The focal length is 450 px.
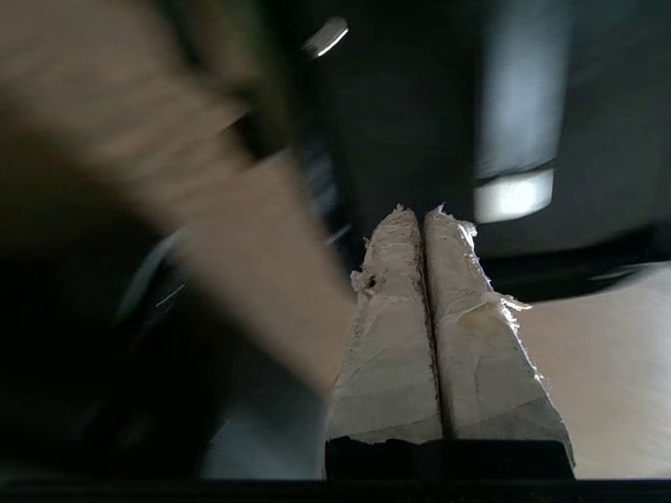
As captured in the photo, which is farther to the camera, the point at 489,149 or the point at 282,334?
the point at 282,334

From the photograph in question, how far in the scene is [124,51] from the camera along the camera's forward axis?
364mm

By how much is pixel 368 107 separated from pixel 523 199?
8.6cm

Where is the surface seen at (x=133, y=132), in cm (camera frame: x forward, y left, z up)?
(41.0, 17.5, 10.4)

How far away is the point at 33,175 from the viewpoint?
462mm

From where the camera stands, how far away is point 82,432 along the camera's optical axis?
0.274 metres

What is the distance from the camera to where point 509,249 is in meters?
0.232

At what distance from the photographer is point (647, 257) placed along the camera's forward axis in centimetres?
21.7

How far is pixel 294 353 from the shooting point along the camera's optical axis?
1.885ft

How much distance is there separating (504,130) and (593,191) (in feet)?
0.182

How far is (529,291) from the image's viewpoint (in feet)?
0.766

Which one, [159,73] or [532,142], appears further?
[159,73]

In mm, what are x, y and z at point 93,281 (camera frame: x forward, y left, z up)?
(363, 185, -24)

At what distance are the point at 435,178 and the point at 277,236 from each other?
271 mm

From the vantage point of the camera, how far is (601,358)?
0.490m

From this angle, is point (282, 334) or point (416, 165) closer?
point (416, 165)

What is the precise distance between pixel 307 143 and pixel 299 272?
28.1 centimetres

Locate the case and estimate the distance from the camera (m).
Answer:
(415, 104), 0.190 m
